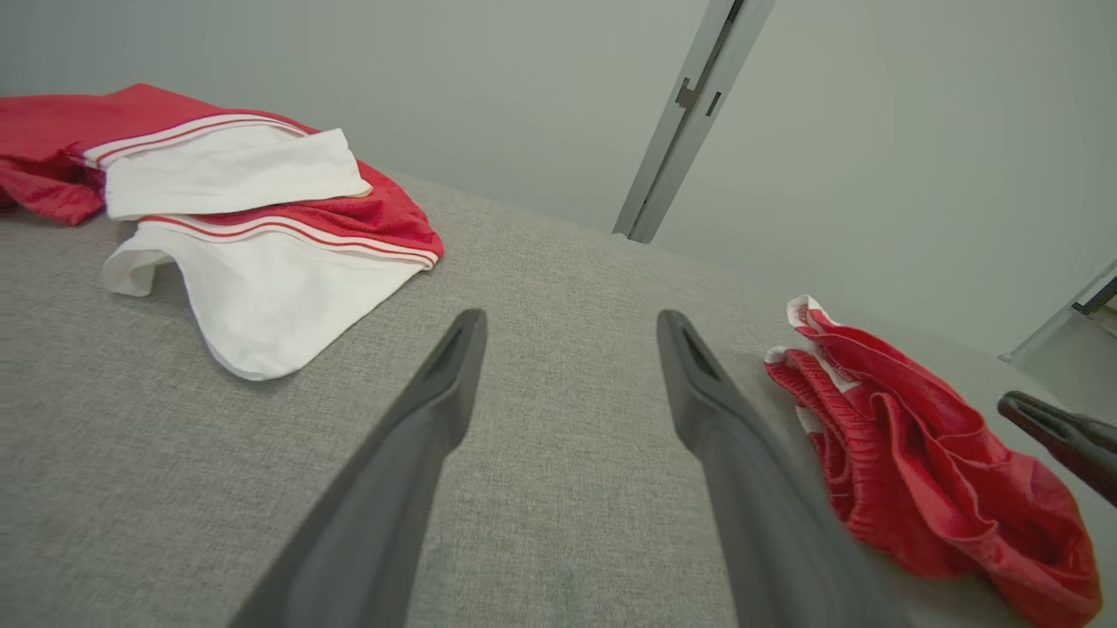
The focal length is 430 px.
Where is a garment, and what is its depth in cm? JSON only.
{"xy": [948, 500], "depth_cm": 17.3}
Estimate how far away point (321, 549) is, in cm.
5.4
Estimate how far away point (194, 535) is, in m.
0.136
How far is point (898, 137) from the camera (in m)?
0.656
